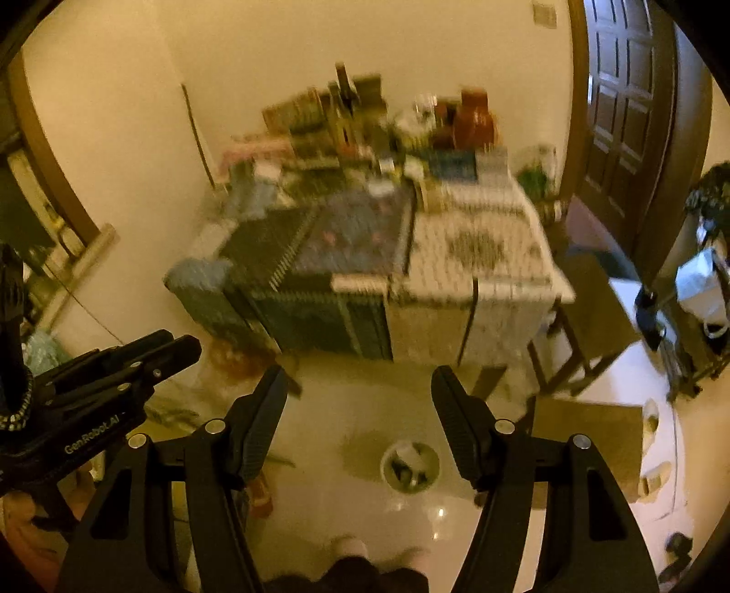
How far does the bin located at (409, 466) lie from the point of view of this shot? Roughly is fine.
Approximately 0.76 m.

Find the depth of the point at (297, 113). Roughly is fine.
Approximately 0.83 m.

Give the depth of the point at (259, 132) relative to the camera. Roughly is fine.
Approximately 0.93 m.

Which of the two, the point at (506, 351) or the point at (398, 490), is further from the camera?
The point at (398, 490).

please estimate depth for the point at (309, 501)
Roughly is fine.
Approximately 0.78 m.

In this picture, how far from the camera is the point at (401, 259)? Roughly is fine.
Approximately 0.42 m.

